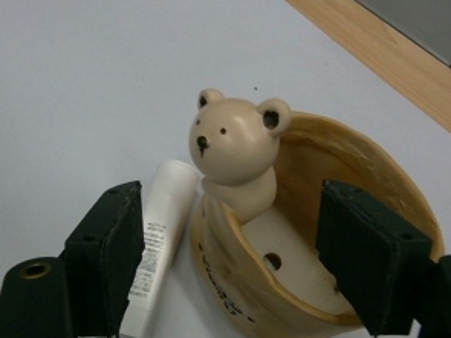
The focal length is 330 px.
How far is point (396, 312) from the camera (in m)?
0.071
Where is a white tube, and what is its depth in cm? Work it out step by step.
Location: (162, 236)
Endpoints: (124, 336), (181, 163)
Apparent size = √((181 - 124)² + (336 - 163)²) = 182 px
Actual size ≈ 8.7 cm
Depth = focal length × actual size / apparent size = 330 × 8.7 / 182 = 15.8 cm
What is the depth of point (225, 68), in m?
0.257
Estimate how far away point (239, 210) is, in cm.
8.7
